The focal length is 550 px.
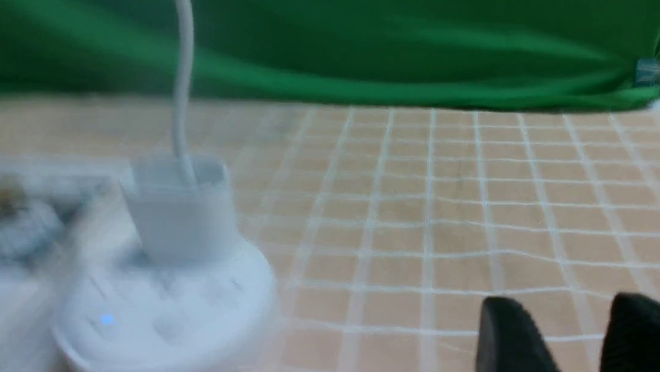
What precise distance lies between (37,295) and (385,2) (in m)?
0.430

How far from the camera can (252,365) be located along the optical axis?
0.336 meters

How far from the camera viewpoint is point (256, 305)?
1.123 feet

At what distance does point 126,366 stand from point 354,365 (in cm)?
12.9

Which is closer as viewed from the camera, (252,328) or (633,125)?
(252,328)

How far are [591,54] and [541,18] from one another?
0.071 m

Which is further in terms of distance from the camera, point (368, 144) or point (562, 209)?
point (368, 144)

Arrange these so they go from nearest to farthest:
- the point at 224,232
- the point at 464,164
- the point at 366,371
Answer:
the point at 366,371 → the point at 224,232 → the point at 464,164

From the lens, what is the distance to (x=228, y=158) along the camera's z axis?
576 mm

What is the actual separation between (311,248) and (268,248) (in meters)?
0.034

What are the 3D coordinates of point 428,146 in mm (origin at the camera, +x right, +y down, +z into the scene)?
(103, -41, 567)

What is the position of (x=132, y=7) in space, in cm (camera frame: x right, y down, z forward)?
(-23.4, -21.2, 67.3)

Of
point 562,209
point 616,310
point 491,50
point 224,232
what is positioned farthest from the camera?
point 491,50

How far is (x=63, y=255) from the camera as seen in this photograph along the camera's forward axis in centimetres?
40.3

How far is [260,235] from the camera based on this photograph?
454mm

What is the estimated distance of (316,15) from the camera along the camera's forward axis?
2.015ft

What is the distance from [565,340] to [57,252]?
34.8 cm

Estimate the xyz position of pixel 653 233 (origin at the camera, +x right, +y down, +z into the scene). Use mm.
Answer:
(248, 36, 410)

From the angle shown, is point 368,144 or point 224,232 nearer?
point 224,232

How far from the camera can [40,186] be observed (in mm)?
494

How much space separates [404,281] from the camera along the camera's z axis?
1.276ft

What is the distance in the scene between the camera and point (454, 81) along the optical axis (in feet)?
2.066

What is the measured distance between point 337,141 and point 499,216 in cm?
20.9
